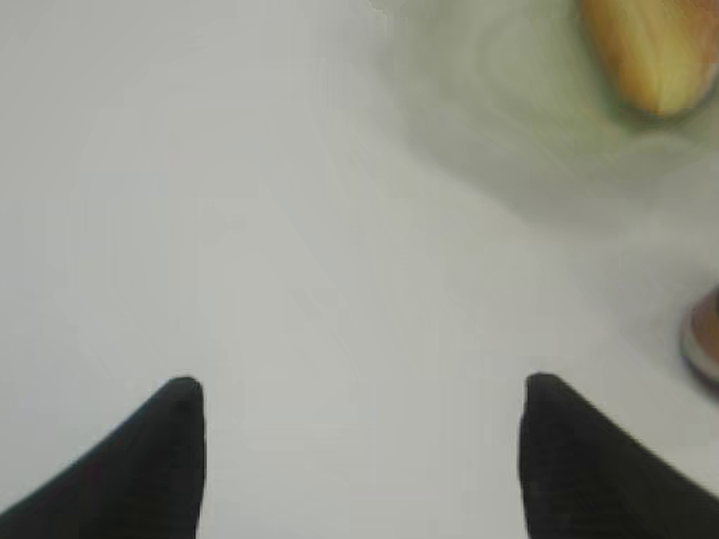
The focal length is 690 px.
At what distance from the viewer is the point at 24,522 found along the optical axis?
7.6 centimetres

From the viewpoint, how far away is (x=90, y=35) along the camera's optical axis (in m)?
0.388

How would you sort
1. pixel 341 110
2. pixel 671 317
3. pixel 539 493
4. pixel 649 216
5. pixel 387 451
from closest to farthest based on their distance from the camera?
pixel 539 493 → pixel 387 451 → pixel 671 317 → pixel 649 216 → pixel 341 110

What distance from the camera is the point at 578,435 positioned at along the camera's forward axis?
0.315ft

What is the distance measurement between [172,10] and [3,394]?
9.14 inches

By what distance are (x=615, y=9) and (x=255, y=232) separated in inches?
8.35

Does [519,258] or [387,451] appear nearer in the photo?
[387,451]

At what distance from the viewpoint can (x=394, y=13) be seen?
338 millimetres

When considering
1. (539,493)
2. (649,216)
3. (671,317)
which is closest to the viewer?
(539,493)

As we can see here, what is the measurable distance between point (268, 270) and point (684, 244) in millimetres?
198

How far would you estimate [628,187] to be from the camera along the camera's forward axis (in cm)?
34.7

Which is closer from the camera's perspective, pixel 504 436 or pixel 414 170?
pixel 504 436

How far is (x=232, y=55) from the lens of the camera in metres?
0.383

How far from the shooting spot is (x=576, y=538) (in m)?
0.096

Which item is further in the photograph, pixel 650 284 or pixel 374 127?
pixel 374 127

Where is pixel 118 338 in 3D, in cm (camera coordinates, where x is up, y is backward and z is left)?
(-3.0, -30.5, 10.6)

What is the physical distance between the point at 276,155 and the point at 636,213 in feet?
0.593

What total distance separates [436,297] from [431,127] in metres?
0.098

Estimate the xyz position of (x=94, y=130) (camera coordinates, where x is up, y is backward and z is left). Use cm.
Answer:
(7.2, -35.7, 13.7)

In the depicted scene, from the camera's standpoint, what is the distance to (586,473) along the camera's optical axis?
92 millimetres

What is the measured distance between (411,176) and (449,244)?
4.2 cm

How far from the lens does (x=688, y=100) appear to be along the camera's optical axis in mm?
336

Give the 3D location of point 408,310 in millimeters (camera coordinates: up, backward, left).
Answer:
(-18, -314, -22)
